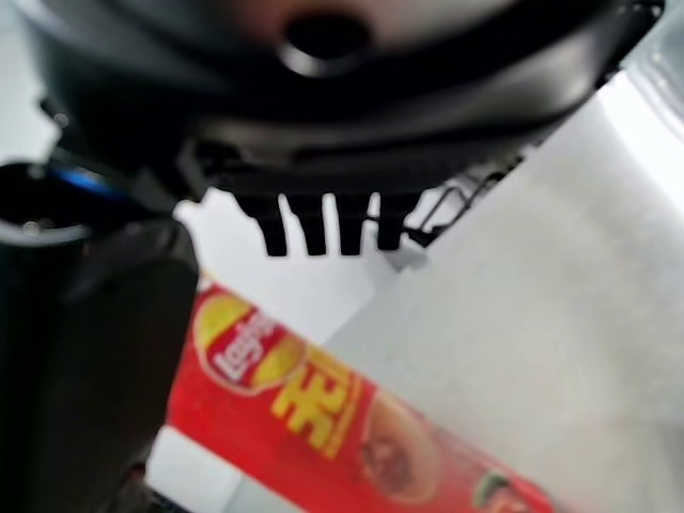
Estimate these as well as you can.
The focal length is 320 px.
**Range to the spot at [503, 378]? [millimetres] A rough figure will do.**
264 mm

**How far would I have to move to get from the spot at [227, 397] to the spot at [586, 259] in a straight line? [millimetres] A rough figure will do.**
282 mm

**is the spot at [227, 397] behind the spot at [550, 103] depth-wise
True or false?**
true

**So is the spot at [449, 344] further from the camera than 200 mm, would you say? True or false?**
true

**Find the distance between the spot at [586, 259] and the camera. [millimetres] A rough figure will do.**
261 mm

